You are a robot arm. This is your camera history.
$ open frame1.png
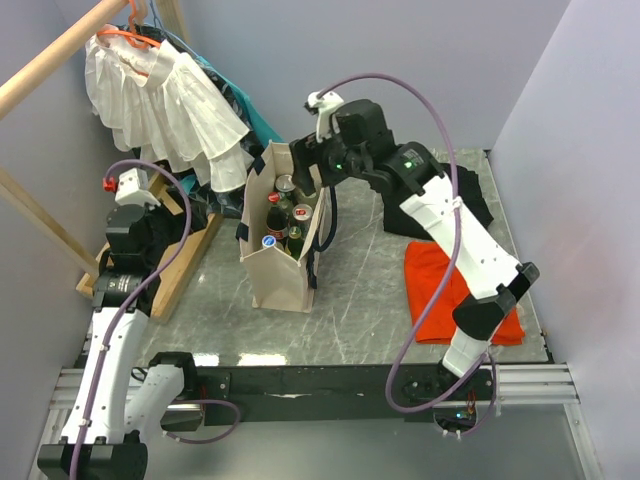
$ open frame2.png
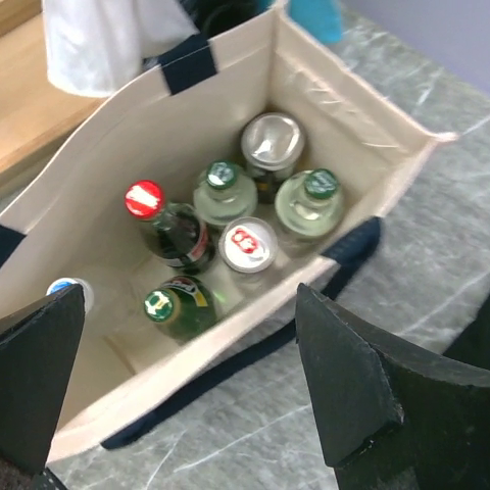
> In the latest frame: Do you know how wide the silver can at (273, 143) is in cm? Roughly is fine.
5 centimeters
